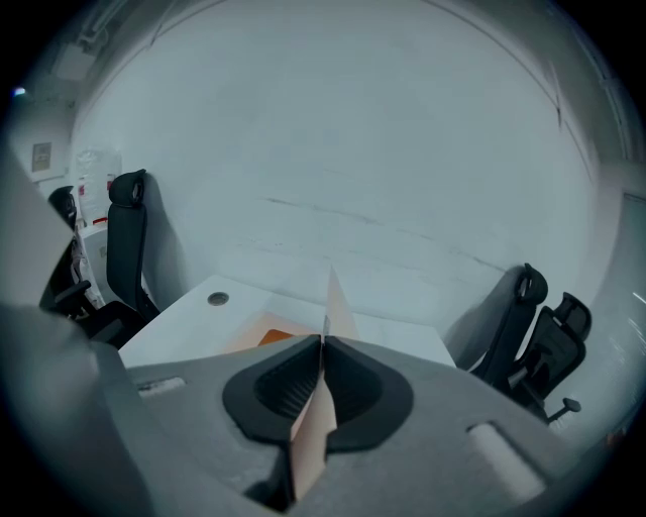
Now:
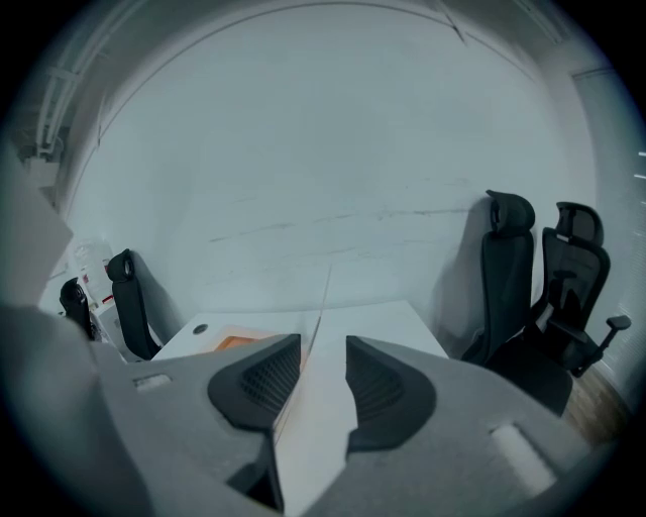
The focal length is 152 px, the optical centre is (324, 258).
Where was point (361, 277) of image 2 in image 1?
[410, 295]
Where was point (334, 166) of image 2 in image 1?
[439, 186]
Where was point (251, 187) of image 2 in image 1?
[351, 162]
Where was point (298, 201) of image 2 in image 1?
[393, 202]
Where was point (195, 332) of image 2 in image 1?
[210, 301]
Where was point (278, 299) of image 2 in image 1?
[320, 290]
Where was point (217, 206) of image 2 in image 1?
[296, 163]
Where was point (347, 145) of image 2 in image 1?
[456, 174]
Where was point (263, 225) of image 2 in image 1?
[346, 210]
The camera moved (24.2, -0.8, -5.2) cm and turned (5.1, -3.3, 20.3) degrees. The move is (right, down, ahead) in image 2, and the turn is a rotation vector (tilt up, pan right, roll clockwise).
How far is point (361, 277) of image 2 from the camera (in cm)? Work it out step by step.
In image 1: (410, 295)
Lens distortion: too large to triangulate
Estimated depth ≈ 52.6 cm
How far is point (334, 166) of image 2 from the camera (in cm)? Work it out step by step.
In image 1: (439, 186)
Lens distortion: too large to triangulate
Estimated depth ≈ 42.3 cm
